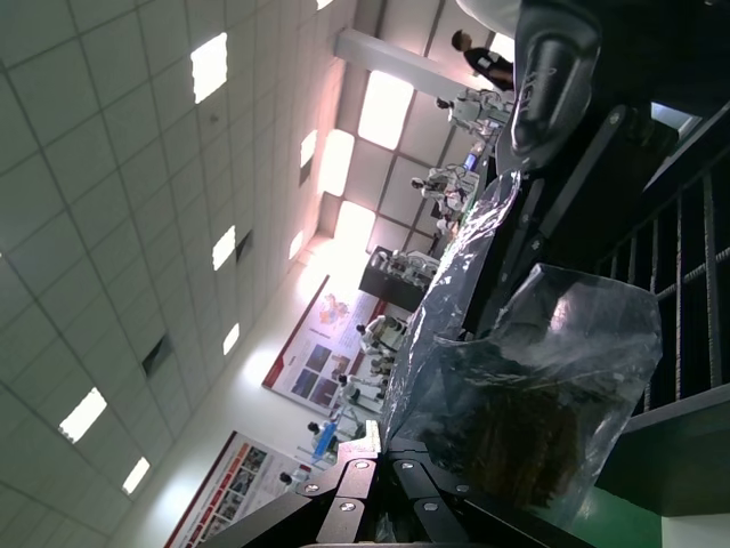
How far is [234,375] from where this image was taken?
338.72 inches

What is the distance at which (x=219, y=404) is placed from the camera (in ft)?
27.09

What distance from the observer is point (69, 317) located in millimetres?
4031

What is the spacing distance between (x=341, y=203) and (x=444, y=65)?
3775 millimetres

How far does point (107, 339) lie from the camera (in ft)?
15.53

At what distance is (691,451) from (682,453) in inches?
0.41

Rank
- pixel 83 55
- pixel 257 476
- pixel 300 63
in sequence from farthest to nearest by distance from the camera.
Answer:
pixel 257 476 > pixel 300 63 > pixel 83 55

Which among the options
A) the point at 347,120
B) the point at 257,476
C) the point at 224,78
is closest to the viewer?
the point at 224,78

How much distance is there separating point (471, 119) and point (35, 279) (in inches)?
187.19

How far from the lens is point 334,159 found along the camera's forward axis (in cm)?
912.3

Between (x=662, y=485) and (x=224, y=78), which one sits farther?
(x=224, y=78)

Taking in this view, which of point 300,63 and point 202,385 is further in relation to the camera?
point 202,385

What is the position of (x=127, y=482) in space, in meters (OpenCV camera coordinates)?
(-3.470, 3.104, 6.545)

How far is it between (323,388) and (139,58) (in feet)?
21.58

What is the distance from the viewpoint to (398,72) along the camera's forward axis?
22.619 ft

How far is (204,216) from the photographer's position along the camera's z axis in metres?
5.55

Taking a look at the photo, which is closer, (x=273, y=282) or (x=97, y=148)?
(x=97, y=148)

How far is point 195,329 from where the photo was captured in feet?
21.90

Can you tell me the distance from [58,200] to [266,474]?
5.66m

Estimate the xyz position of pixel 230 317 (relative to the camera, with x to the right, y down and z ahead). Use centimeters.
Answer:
(-228.6, 79.9, 780.8)

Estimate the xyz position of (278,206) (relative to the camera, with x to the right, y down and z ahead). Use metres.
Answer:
(-1.435, -1.139, 7.738)

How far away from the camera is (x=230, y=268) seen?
6.96 meters

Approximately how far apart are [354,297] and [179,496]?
15.957ft
